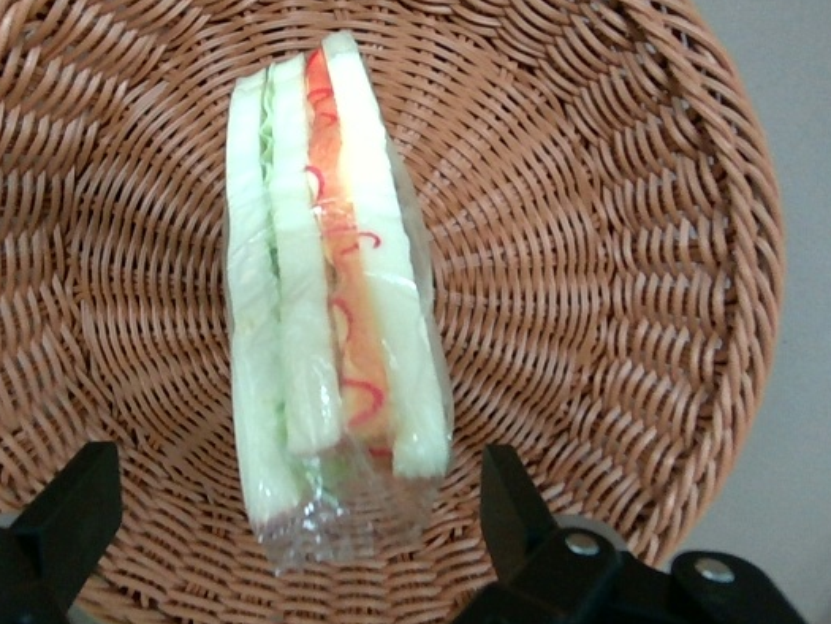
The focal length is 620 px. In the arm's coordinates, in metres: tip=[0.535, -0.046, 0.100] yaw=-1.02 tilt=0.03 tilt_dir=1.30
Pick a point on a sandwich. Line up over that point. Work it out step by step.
Sandwich: at (333, 281)
Spot straight below the gripper: (305, 453)
Offset right in the picture ≈ 0.009 m
Offset up in the picture ≈ 0.047 m
Picture right, in the arm's axes = (cos(yaw), sin(yaw)) = (cos(-1.02), sin(-1.02)) = (0.523, -0.852)
Picture up, in the arm's axes = (-sin(yaw), cos(yaw)) = (0.852, 0.523)
Move = offset right · picture right + offset up · picture up = 0.009 · (0.523, -0.852) + 0.047 · (0.852, 0.523) = (0.045, 0.017) m
Target = tip + move = (0.535, -0.046) + (0.045, 0.017) = (0.580, -0.029) m
Distance to move = √(0.045² + 0.017²) = 0.048 m
Already lined up (within 0.02 m)? 0.048 ≥ 0.02, so no
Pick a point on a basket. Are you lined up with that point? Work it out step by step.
Basket: at (600, 186)
Spot straight below the gripper: (305, 453)
Offset right in the picture ≈ 0.109 m
Offset up in the picture ≈ 0.067 m
Picture right, in the arm's axes = (cos(yaw), sin(yaw)) = (cos(-1.02), sin(-1.02)) = (0.523, -0.852)
Picture up, in the arm's axes = (-sin(yaw), cos(yaw)) = (0.852, 0.523)
Move = offset right · picture right + offset up · picture up = 0.109 · (0.523, -0.852) + 0.067 · (0.852, 0.523) = (0.114, -0.058) m
Target = tip + move = (0.535, -0.046) + (0.114, -0.058) = (0.649, -0.104) m
Distance to move = √(0.114² + (-0.058)²) = 0.128 m
Lined up (within 0.02 m)? 0.128 ≥ 0.02, so no
